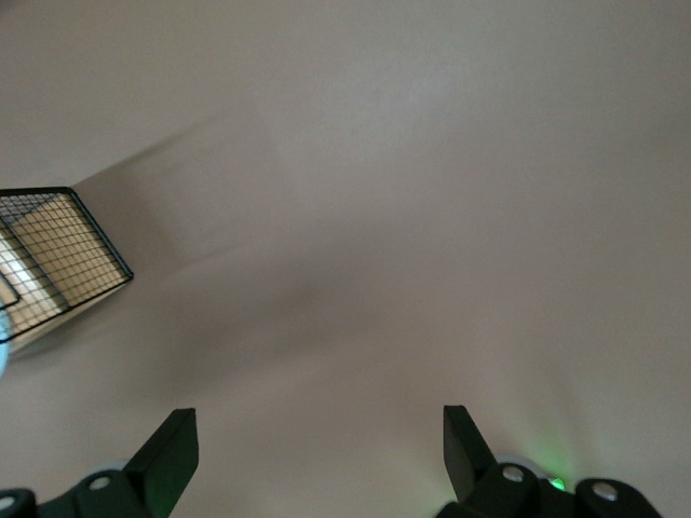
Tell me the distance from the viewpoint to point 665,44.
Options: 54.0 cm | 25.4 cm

54.0 cm

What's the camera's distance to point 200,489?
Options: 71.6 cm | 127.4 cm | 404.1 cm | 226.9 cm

71.6 cm

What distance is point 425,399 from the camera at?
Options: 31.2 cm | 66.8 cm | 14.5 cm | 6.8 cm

66.8 cm

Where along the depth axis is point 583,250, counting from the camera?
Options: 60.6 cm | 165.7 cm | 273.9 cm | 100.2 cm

60.6 cm

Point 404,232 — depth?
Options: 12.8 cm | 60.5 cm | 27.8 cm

60.5 cm

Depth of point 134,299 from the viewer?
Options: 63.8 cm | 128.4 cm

63.8 cm

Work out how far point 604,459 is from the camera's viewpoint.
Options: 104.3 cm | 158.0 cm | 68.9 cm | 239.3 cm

68.9 cm

